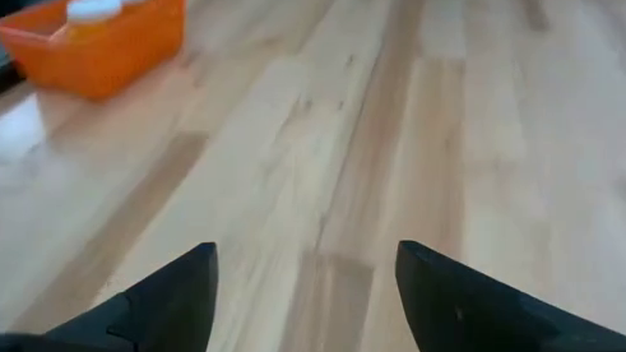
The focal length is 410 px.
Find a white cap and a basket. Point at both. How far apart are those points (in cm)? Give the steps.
White cap: at (96, 7), depth: about 33.5 cm
Basket: at (87, 64), depth: about 32.9 cm
Offset in the image plane: about 4.9 cm
Depth offset = 33.5 - 32.9 = 0.6 cm
Total distance = sqrt(offset in the image plane^2 + depth offset^2) = sqrt(4.9^2 + 0.6^2) = 4.9 cm
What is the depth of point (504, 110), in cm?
31.4
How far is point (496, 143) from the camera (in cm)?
28.4
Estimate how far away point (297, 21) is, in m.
0.467
